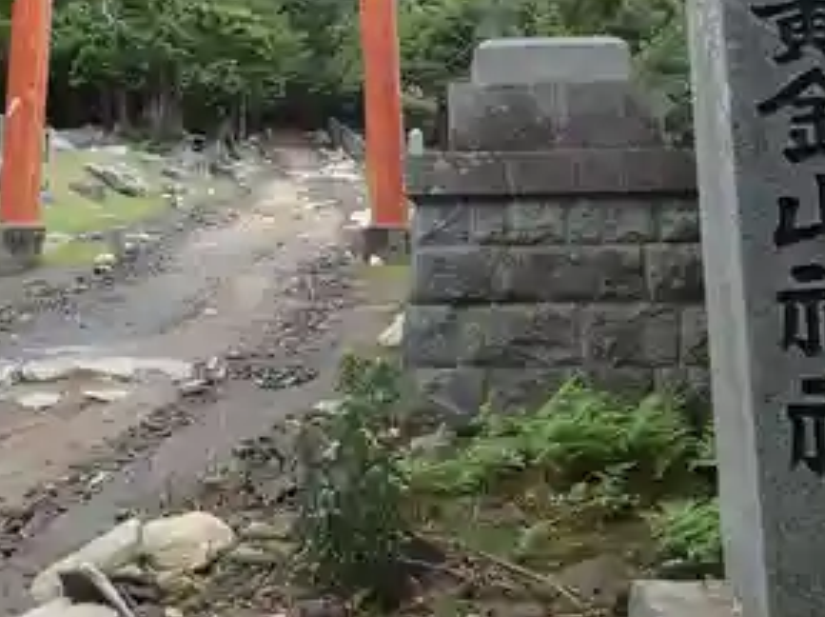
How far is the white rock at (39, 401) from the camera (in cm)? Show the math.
Edges: (16, 399), (61, 399)
True size ≈ 28.3 cm
Size in pixels = 61 - 16 = 45 px
Focal length ≈ 1190 px
Depth = focal length * true size / size in pixels = 1190 * 28.3 / 45 = 748.4 cm
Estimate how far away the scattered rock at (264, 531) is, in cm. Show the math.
Edges: (238, 529), (290, 533)
True size ≈ 18.7 cm
Size in pixels = sqrt((290 - 238)^2 + (533 - 529)^2) = 52 px
Depth = focal length * true size / size in pixels = 1190 * 18.7 / 52 = 427.9 cm
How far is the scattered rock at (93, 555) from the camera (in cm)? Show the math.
Edges: (29, 594), (143, 525)
True size ≈ 44.6 cm
Size in pixels = sqrt((143 - 29)^2 + (594 - 525)^2) = 133 px
Depth = focal length * true size / size in pixels = 1190 * 44.6 / 133 = 399.1 cm
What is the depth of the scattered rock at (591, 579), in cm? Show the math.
Edges: (558, 578), (633, 578)
True size ≈ 24.1 cm
Size in pixels = 633 - 558 = 75 px
Depth = focal length * true size / size in pixels = 1190 * 24.1 / 75 = 382.4 cm
